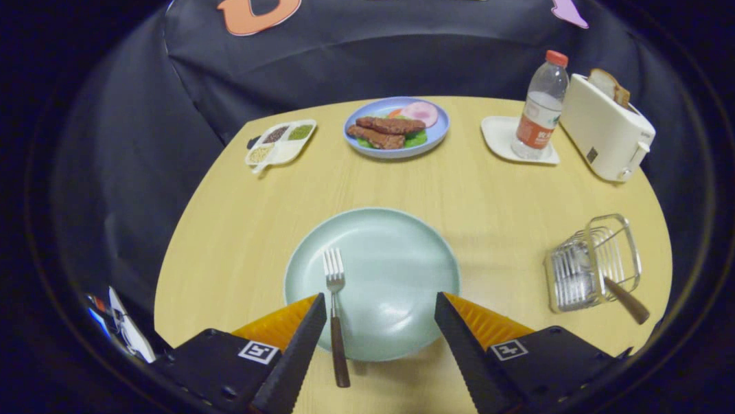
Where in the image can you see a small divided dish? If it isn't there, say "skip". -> (280, 143)
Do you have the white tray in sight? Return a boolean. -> true
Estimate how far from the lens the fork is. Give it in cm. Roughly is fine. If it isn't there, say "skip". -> 23 centimeters
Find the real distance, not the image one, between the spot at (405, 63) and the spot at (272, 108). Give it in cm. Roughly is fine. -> 48 centimeters
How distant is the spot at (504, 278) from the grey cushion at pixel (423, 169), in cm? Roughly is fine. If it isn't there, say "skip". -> skip
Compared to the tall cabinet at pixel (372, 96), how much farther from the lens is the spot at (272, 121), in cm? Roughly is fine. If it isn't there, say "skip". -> skip
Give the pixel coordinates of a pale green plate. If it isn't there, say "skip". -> (386, 259)
